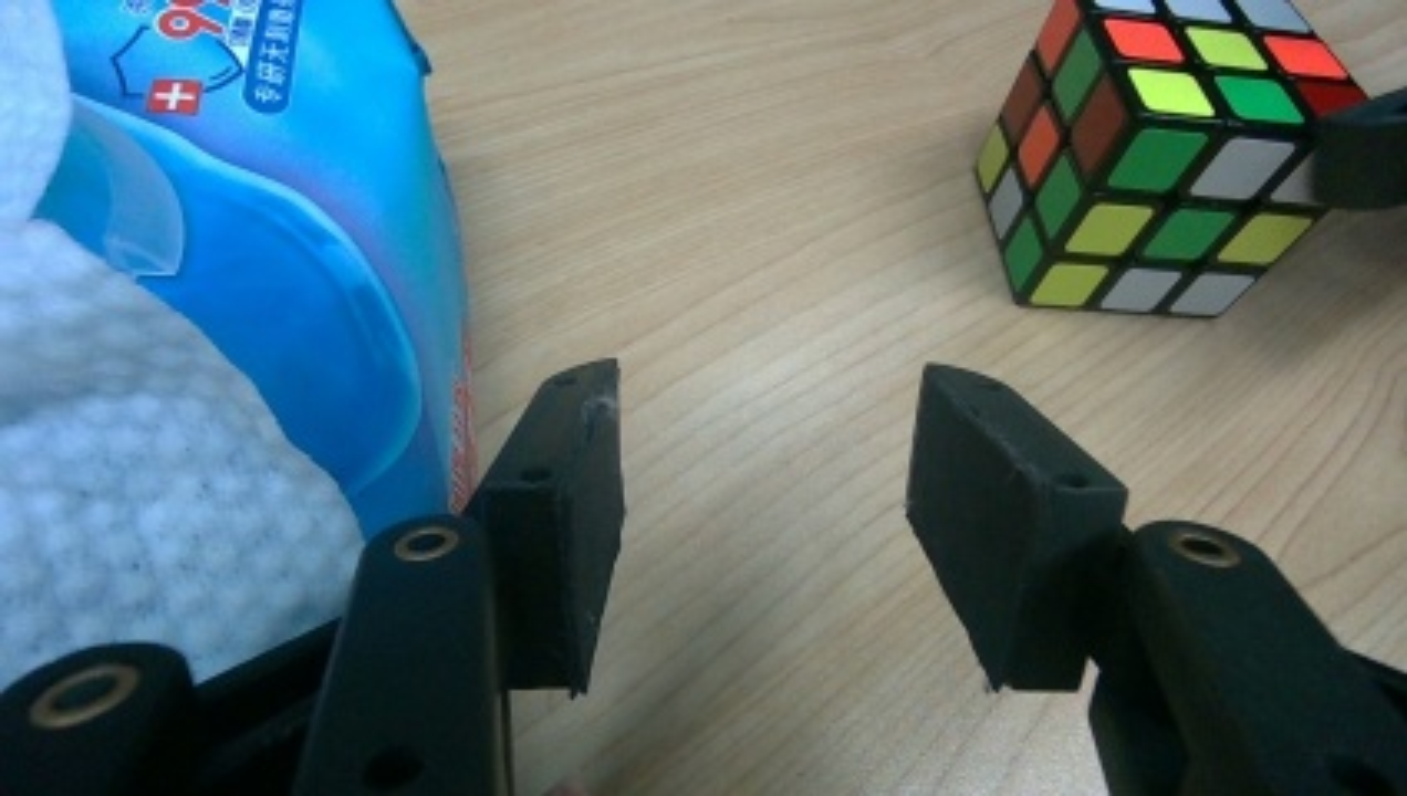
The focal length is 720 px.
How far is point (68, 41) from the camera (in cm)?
10.5
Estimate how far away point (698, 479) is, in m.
0.152
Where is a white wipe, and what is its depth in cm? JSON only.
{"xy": [147, 482], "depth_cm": 7.2}
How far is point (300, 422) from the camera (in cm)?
9.3
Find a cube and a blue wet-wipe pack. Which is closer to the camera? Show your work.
Cube: at (1166, 150), depth ~ 14.6 cm
Blue wet-wipe pack: at (283, 217), depth ~ 10.0 cm
Compare the depths: 10.0 < 14.6
Closer: blue wet-wipe pack
